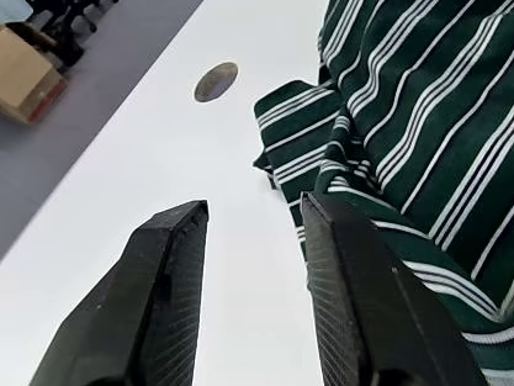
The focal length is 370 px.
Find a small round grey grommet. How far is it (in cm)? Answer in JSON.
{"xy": [221, 77], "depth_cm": 39.4}
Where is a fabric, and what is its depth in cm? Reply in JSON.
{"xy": [454, 117], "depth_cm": 21.2}
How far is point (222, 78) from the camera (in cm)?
39.1
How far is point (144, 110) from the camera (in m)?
0.430
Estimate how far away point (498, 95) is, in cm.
20.6
